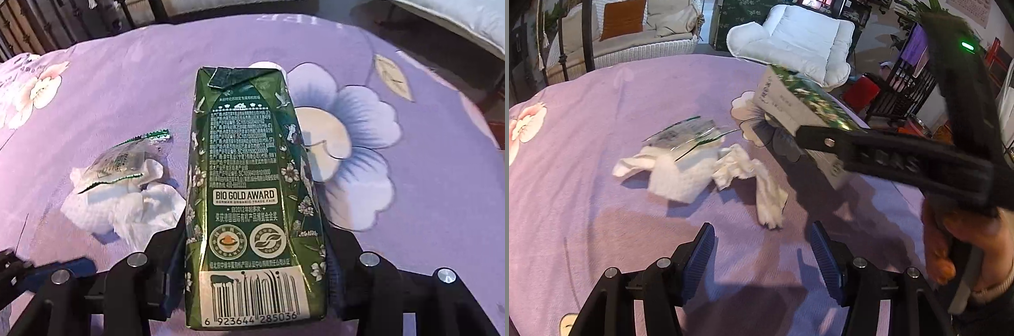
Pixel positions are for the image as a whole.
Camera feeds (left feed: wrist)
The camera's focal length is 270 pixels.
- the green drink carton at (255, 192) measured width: 5 cm
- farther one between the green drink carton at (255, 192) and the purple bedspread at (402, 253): the purple bedspread
